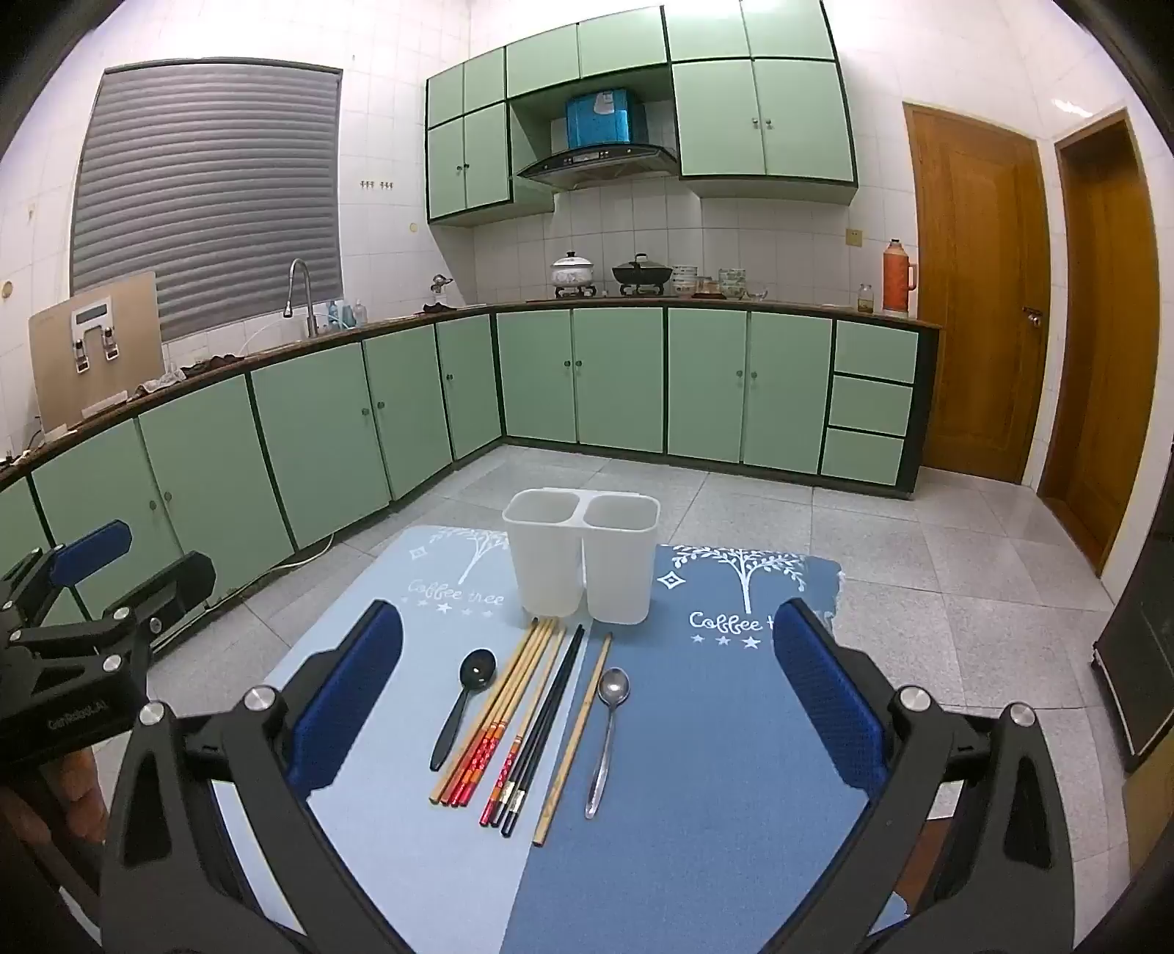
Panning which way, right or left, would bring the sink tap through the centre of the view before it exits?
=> Left.
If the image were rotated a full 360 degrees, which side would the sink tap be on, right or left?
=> Left.
